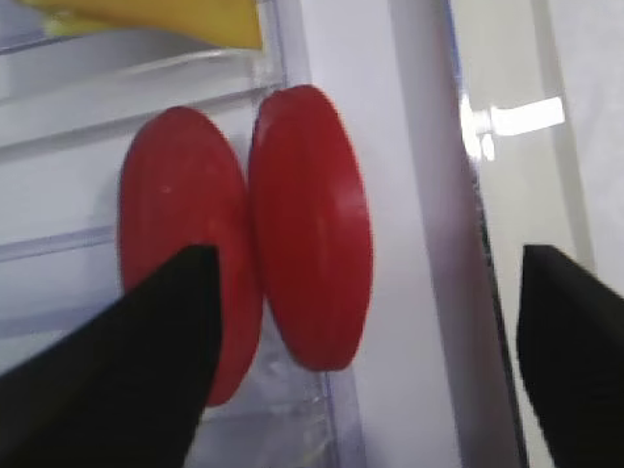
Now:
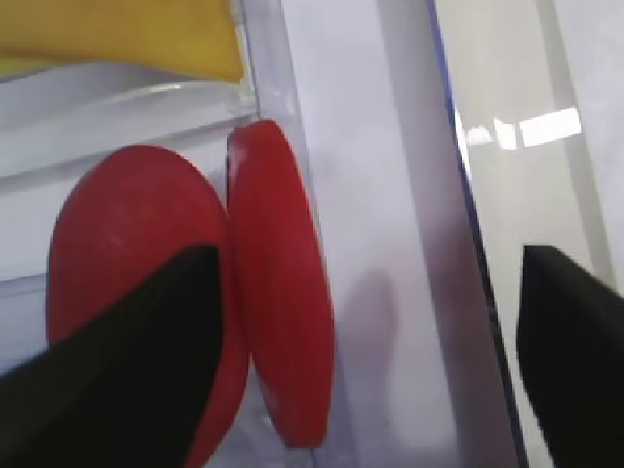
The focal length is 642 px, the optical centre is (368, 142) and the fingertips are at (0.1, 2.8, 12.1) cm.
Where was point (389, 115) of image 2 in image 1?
[395, 98]
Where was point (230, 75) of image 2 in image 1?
[252, 48]
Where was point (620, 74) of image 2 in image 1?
[599, 58]
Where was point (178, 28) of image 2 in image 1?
[207, 1]
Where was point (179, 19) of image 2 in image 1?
out of view
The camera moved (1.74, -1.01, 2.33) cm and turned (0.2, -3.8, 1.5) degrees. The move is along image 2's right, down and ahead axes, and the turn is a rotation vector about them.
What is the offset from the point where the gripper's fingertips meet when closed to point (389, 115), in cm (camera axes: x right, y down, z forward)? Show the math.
Same point in image 1: (395, 98)
Lens distortion: small
With the camera's turn undone = (395, 98) rotated by (-0.2, 3.8, -1.5) degrees = (437, 99)
Parallax in x = 437 - 389 = 48 px
Pixels from centre = 437 - 368 = 69 px
Depth = (focal length · move right - pixels from centre · move ahead) / parallax = (642 · 1.74 - 69 · 2.33) / 48 = (1117.08 - 160.77) / 48 = 956.31 / 48 = 19.9 cm
Right of the camera = (x - centre x) · depth / focal length = (389 - 368) · 19.9 / 642 = 0.7 cm
Down from the camera = (y - centre y) · depth / focal length = (115 - 142) · 19.9 / 642 = -0.8 cm
From the fingertips = (right, down, depth) - fingertips = (0.7, -0.8, 19.9) - (0.1, 2.8, 12.1) = (0.6, -3.6, 7.8) cm
Between the fingers? no
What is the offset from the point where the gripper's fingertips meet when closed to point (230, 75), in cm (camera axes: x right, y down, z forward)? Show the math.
Same point in image 1: (252, 48)
Lens distortion: small
With the camera's turn undone = (252, 48) rotated by (-0.2, 3.8, -1.5) degrees = (293, 54)
Parallax in x = 293 - 230 = 63 px
Pixels from centre = 293 - 368 = -75 px
Depth = (focal length · move right - pixels from centre · move ahead) / parallax = (642 · 1.74 - (-75) · 2.33) / 63 = (1117.08 - (-174.75)) / 63 = 1291.83 / 63 = 20.5 cm
Right of the camera = (x - centre x) · depth / focal length = (230 - 368) · 20.5 / 642 = -4.4 cm
Down from the camera = (y - centre y) · depth / focal length = (75 - 142) · 20.5 / 642 = -2.1 cm
From the fingertips = (right, down, depth) - fingertips = (-4.4, -2.1, 20.5) - (0.1, 2.8, 12.1) = (-4.5, -4.9, 8.4) cm
Between the fingers? no
